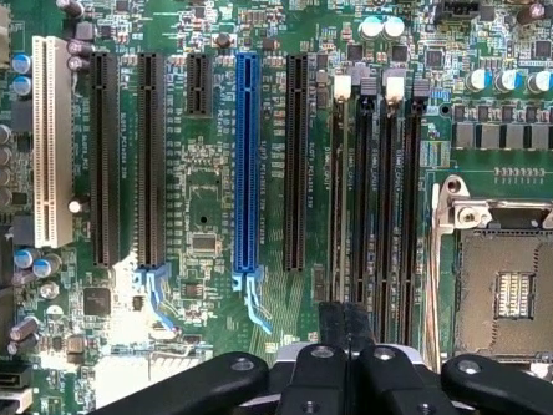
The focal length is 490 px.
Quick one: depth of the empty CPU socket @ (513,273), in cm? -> 20.7
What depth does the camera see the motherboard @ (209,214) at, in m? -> 0.213
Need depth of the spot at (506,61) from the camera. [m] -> 0.197
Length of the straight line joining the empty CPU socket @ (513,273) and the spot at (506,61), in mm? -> 90
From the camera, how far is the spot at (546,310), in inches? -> 8.2
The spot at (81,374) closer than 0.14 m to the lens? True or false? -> False
